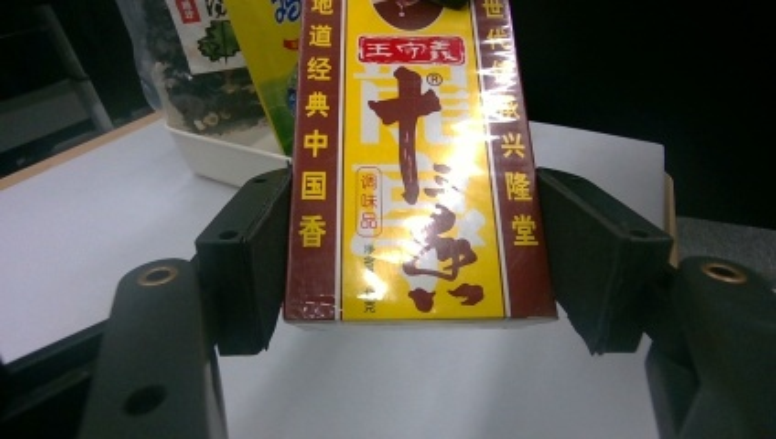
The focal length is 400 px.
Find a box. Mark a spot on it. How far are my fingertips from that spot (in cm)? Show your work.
Where the fingertips would meet: pixel (405, 202), depth ≈ 10.8 cm
Box: pixel (416, 236), depth ≈ 8.2 cm
Ahead = object depth − fingertip depth = 8.2 − 10.8 = -2.6 cm
Right of the fingertips ≈ 0.1 cm
Down from the fingertips ≈ 0.8 cm
Distance = √(ahead² + right² + down²) = √((-2.6)² + 0.1² + 0.8²) = 2.7 cm
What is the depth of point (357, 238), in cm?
8.1
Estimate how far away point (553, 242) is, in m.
0.082
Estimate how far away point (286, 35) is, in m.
0.240
